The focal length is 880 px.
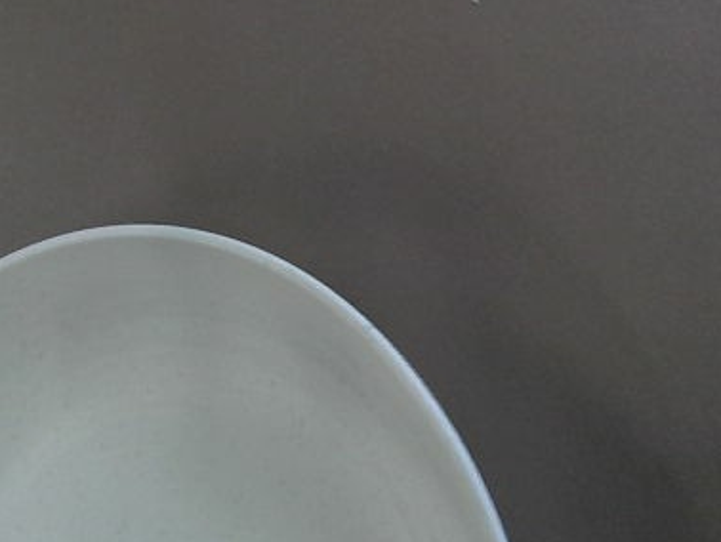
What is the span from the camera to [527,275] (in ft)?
0.669

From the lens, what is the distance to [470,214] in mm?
213

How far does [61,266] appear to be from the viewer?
22.5cm

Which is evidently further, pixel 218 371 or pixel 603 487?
pixel 218 371

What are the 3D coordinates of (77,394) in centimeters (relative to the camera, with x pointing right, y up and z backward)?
(-7.3, -3.2, -23.6)

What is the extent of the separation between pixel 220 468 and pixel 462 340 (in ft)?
0.219

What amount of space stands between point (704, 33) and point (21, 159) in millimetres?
197

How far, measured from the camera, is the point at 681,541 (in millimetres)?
180

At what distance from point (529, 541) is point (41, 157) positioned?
0.587 ft

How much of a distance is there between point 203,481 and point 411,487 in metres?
0.055

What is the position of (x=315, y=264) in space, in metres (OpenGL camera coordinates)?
(-0.011, 0.002, -0.227)

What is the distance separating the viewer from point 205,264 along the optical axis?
0.214m

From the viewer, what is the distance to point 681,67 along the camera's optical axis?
0.200 m

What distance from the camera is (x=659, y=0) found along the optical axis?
0.205 metres

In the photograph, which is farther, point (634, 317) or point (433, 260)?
point (433, 260)

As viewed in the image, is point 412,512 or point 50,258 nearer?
point 412,512

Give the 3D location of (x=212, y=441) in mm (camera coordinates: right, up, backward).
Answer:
(-36, -42, -221)

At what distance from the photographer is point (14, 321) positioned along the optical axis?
0.232 meters

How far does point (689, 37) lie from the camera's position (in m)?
0.200

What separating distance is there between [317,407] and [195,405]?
3.4 cm
